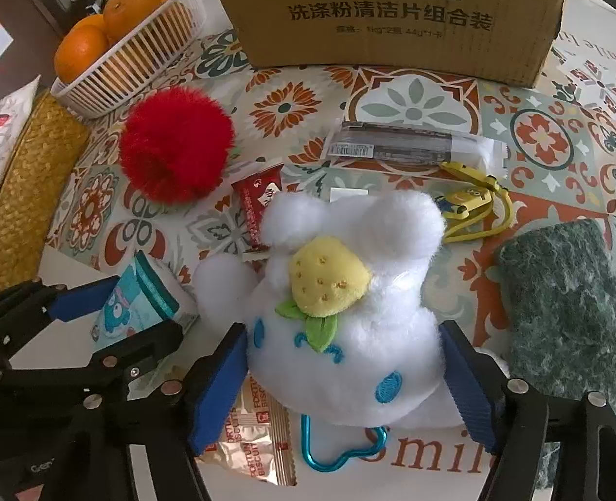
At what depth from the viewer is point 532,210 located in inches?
5.25

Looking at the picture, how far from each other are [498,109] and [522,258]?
116 millimetres

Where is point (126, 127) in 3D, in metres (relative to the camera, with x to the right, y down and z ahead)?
(-0.114, -0.074, 0.148)

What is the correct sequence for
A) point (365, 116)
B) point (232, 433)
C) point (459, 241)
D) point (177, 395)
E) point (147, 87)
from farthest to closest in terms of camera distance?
point (147, 87)
point (365, 116)
point (459, 241)
point (232, 433)
point (177, 395)

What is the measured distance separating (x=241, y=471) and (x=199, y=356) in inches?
2.80

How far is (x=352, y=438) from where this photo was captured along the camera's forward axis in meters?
0.125

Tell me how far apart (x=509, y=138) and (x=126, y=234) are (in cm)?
28.5

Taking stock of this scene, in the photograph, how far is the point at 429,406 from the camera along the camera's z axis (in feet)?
0.323

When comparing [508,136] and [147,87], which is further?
[147,87]

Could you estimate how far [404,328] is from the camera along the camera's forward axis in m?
0.091

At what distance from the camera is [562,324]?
0.308ft

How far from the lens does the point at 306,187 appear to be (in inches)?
6.87

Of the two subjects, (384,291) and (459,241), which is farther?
(459,241)

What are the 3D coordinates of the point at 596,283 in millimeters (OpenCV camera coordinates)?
(134, 16, 91)

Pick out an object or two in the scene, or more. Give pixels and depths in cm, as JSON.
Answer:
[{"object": "white plush toy", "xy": [352, 301], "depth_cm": 8.9}, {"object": "dark green fuzzy cloth", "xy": [567, 301], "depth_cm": 9.5}, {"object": "dark bar", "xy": [401, 142], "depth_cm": 15.2}, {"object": "gold biscuit packet", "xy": [255, 436], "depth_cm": 11.8}, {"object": "yellow keychain", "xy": [475, 203], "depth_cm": 12.3}]

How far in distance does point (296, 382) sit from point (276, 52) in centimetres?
22.8

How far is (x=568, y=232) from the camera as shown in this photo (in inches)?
4.07

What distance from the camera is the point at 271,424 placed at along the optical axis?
0.405ft
